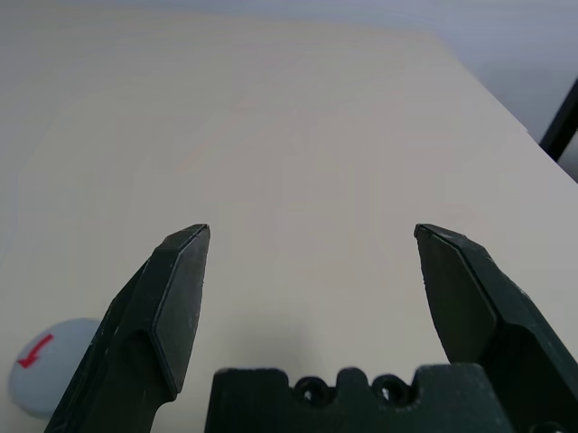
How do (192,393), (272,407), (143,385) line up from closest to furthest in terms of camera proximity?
1. (272,407)
2. (143,385)
3. (192,393)

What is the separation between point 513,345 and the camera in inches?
2.95

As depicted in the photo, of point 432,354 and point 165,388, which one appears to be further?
point 432,354

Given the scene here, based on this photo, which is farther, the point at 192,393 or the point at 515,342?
the point at 192,393

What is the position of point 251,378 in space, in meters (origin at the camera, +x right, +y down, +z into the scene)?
(-0.005, 0.028, 0.060)

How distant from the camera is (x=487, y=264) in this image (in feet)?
0.296

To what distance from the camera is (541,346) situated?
0.226 feet

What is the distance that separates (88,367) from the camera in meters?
0.068

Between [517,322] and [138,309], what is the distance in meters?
0.081

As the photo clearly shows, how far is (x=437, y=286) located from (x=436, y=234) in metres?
0.016

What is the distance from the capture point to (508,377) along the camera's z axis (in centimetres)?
7.7

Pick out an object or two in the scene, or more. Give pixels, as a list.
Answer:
- lid [45,373]

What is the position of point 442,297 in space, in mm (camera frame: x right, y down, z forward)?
(46, 23, 103)

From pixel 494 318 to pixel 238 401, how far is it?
0.057 metres

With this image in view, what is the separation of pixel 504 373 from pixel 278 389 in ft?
0.176

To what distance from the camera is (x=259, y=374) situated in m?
0.061

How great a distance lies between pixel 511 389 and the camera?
7.6cm

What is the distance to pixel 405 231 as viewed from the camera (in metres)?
0.243
